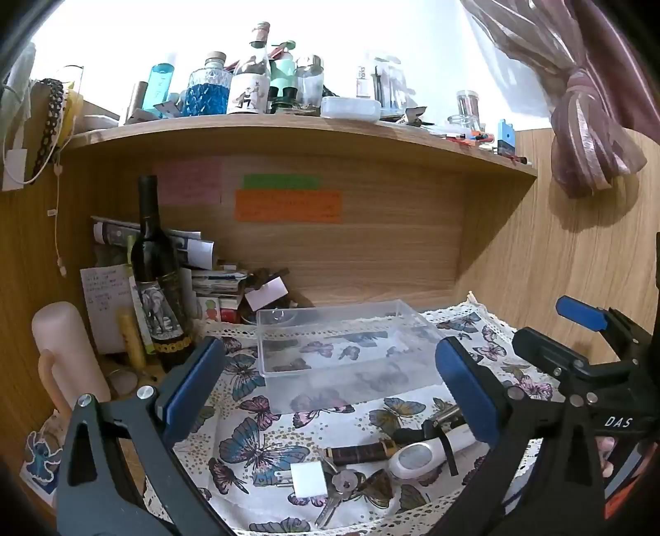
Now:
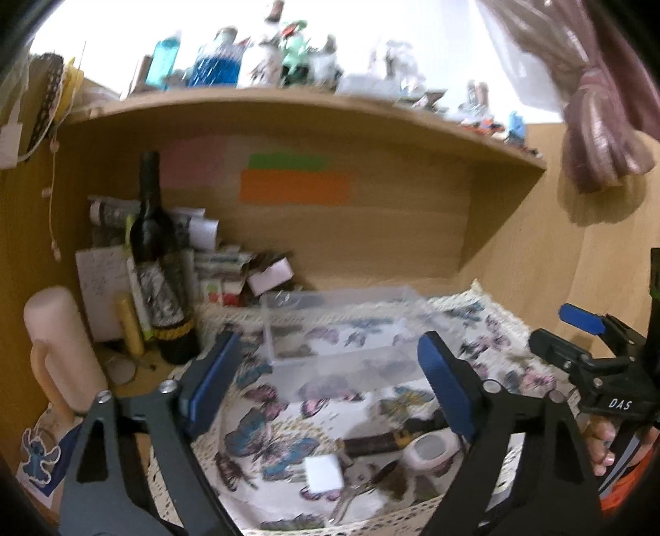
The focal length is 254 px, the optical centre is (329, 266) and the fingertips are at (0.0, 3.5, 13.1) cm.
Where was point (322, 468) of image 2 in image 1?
[308, 475]
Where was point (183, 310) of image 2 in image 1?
[182, 325]
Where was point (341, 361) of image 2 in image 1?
[334, 374]
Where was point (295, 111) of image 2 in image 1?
[283, 134]
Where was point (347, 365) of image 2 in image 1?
[340, 378]
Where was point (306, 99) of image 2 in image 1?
[291, 122]
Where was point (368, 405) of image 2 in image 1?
[359, 416]
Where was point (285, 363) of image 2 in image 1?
[278, 375]
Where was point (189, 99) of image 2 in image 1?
[182, 125]
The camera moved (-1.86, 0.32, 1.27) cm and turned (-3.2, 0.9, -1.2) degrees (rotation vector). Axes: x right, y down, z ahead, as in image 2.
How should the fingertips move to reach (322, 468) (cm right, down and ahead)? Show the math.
In image 1: (308, 475)
Lens distortion: too large to triangulate
Depth ≈ 16.0 cm
Right of the camera ≈ -0.6 cm
Down from the camera ≈ 16.7 cm
From the fingertips = (right, down, depth) − fingertips = (-0.6, 16.7, 16.0) − (0.0, 3.5, 13.1) = (-0.6, 13.2, 2.9) cm
Between the fingers? no
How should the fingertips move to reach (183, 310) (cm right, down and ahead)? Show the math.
In image 1: (182, 325)
Lens distortion: too large to triangulate
Depth ≈ 29.3 cm
Right of the camera ≈ -19.5 cm
Down from the camera ≈ 5.9 cm
From the fingertips = (right, down, depth) − fingertips = (-19.5, 5.9, 29.3) − (0.0, 3.5, 13.1) = (-19.5, 2.4, 16.2) cm
Between the fingers? no
